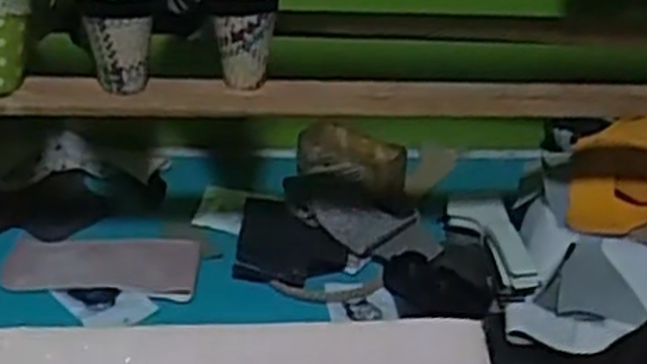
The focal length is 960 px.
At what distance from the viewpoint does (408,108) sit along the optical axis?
2.752 feet

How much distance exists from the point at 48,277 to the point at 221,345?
312mm

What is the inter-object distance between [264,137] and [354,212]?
7.71 inches

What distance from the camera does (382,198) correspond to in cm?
109.1

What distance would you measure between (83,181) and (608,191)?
578 mm

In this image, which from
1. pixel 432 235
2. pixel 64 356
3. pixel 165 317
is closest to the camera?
pixel 64 356

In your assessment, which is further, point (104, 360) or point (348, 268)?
point (348, 268)

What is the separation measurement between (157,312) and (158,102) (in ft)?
0.77

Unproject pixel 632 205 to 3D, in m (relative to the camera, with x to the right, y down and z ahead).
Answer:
(0.321, 0.024, 0.988)

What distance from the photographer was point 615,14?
42.88 inches

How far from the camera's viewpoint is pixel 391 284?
983 millimetres

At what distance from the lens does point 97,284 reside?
93.7cm

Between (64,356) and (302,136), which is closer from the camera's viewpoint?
(64,356)

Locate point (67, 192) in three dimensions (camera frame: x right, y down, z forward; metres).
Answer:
(-0.284, 0.012, 1.083)

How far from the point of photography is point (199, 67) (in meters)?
0.90

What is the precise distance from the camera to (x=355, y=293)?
0.98 metres

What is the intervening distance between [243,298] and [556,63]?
0.41 m

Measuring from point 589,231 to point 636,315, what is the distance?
0.310ft

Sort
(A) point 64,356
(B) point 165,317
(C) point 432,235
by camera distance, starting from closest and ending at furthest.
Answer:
(A) point 64,356 < (B) point 165,317 < (C) point 432,235

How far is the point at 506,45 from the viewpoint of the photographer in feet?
3.24

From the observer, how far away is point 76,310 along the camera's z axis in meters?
0.93

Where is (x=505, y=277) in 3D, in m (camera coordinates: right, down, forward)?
(0.183, 0.096, 0.961)

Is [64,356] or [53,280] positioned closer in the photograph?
[64,356]
